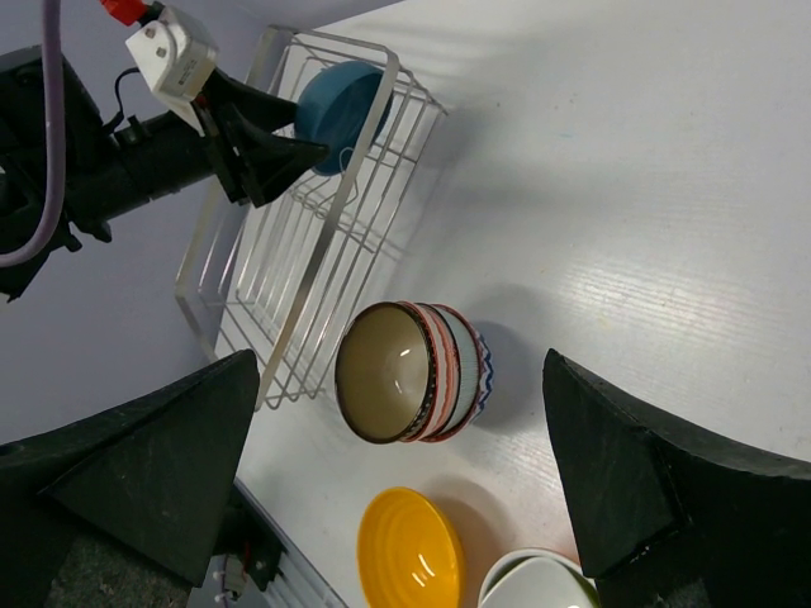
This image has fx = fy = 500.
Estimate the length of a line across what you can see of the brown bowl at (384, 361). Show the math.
Physical size: about 11.0 cm
Edges: (385, 303), (385, 442)
Apparent size = 442 - 303 = 139 px
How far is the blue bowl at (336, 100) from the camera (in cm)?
44.3
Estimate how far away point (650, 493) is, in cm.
7.9
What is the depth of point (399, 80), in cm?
58.4
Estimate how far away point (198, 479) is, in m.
0.11
